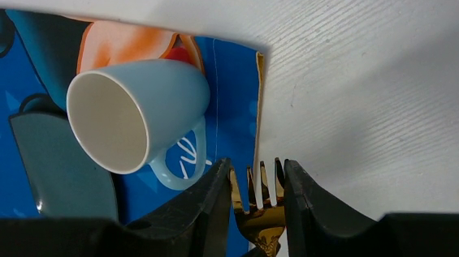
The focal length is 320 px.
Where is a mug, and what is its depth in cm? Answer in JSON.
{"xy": [143, 114], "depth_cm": 21.7}
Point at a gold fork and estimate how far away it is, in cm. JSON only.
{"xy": [262, 225], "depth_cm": 15.9}
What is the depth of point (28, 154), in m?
0.453
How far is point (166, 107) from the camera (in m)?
0.240
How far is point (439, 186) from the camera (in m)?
0.253
